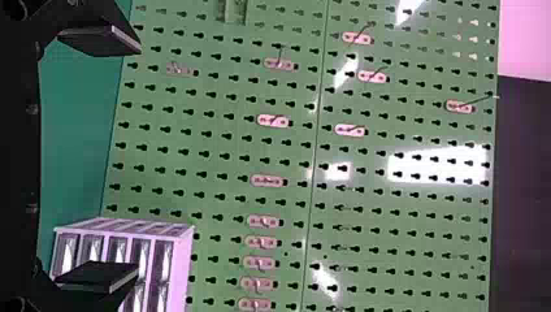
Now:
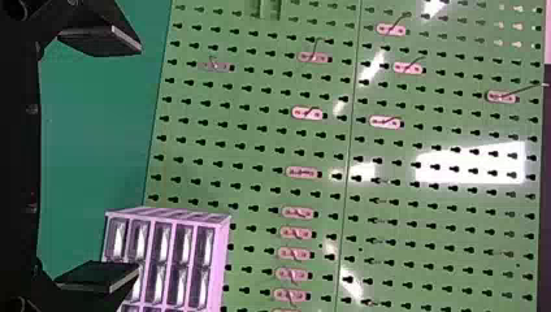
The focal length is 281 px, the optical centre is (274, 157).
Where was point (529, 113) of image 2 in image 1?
[484, 123]
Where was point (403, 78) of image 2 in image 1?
[368, 87]
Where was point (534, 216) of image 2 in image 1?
[487, 220]
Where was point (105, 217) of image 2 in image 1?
[54, 233]
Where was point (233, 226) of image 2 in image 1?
[196, 236]
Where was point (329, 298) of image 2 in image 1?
[294, 306]
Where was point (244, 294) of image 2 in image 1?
[209, 305]
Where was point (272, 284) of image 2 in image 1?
[237, 294]
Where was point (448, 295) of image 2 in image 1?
[409, 299]
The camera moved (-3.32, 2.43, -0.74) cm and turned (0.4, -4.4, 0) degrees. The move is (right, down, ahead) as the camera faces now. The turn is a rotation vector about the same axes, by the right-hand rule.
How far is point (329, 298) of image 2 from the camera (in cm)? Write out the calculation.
Same point in image 1: (294, 306)
Lens distortion: small
With the camera's turn undone = (294, 306) rotated by (-0.4, 4.4, 0) degrees = (316, 310)
Disparity in x = 316 - 329 = -13 px
Pixels from centre = 316 - 274 = 42 px
Depth = (focal length × move right - pixels from centre × move ahead) / disparity = (281 × (-3.32) - 42 × (-0.74)) / (-13) = (-932.92 - (-31.08)) / (-13) = -901.84 / (-13) = 69.4 cm
